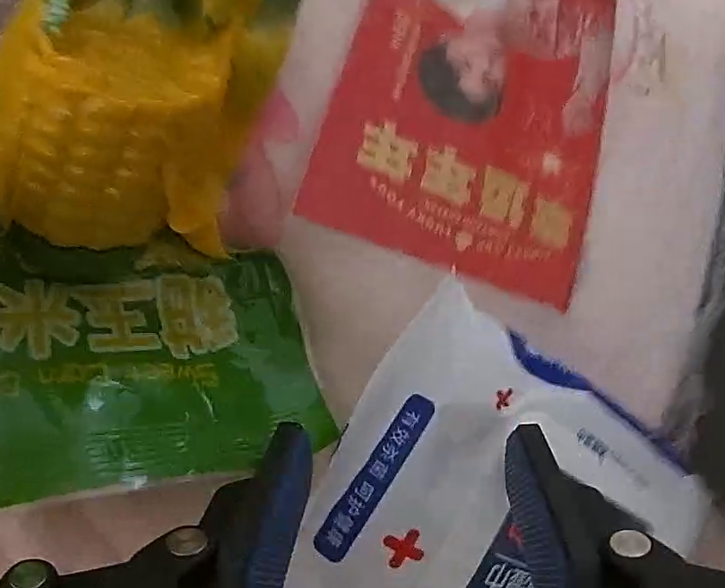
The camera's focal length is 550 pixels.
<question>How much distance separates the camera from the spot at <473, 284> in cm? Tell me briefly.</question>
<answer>14.2 centimetres.</answer>
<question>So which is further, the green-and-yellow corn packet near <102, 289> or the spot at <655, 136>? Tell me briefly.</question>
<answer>I think the spot at <655, 136>.</answer>
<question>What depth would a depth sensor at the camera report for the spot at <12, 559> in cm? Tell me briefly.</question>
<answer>It's about 9.2 centimetres away.</answer>
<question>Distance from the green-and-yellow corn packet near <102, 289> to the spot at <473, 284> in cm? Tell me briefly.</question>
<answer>roughly 9.0 centimetres</answer>
